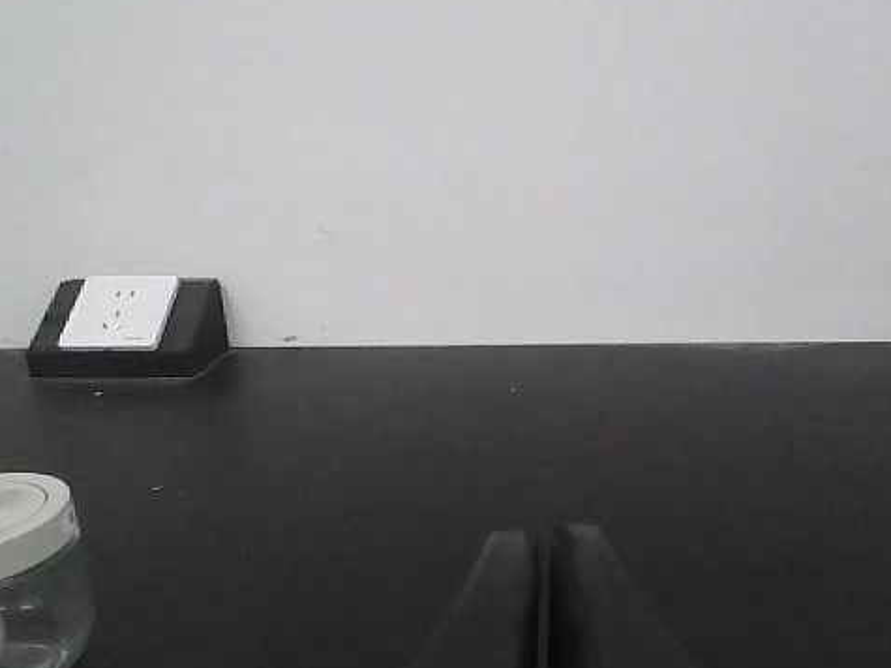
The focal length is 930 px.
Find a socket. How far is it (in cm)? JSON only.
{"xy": [122, 323], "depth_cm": 82.8}
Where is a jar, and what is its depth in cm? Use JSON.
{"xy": [2, 586], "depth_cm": 38.2}
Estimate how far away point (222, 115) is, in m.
0.827
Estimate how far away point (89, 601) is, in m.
0.432
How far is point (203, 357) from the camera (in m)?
0.839
